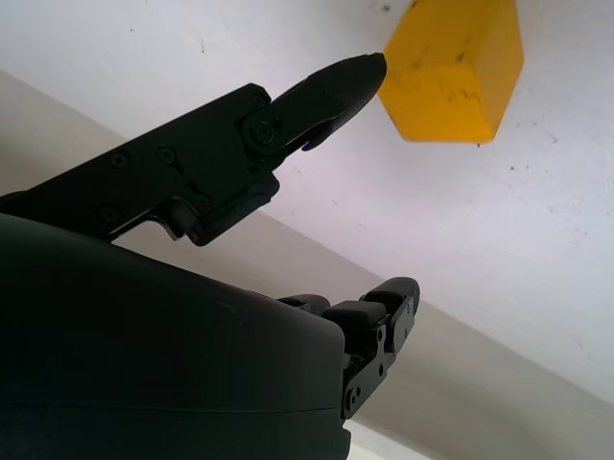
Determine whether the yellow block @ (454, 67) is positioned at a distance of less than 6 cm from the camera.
no
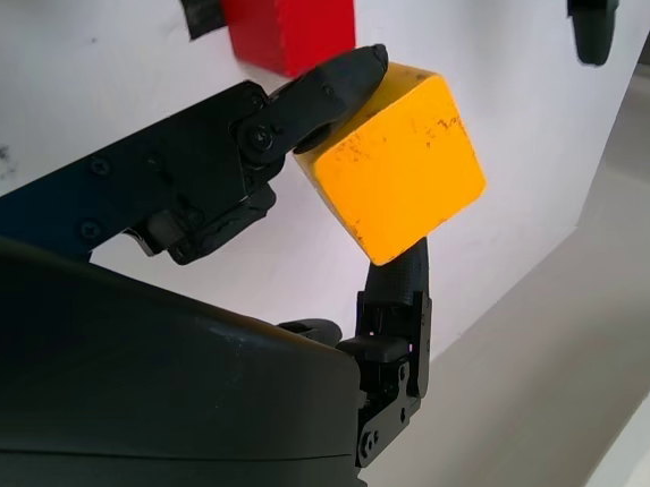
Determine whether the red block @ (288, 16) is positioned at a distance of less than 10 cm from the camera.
no
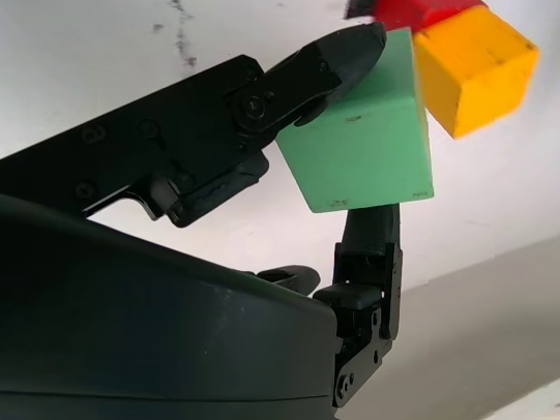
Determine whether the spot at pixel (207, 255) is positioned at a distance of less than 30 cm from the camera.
no
